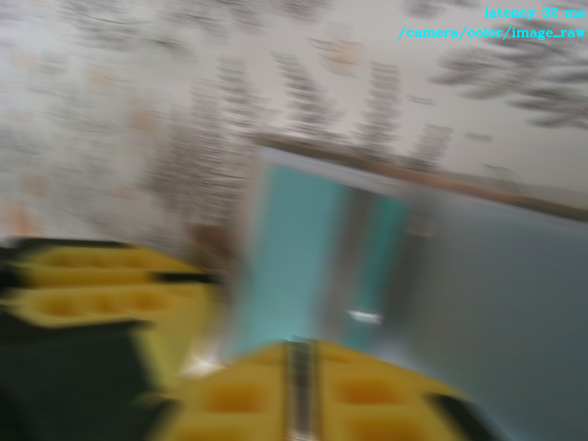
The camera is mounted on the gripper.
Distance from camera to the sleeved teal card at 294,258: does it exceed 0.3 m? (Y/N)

N

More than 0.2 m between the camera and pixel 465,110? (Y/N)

N

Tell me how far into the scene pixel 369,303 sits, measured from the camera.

0.110 m

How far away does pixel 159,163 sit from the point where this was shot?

0.189 m

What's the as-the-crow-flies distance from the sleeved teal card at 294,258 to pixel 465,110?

0.071 m

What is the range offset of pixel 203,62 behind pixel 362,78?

0.046 m

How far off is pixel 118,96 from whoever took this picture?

0.211 m

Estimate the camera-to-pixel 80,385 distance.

0.094 m

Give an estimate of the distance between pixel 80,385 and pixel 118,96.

0.172 m

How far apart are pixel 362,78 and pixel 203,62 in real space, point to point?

0.084 m

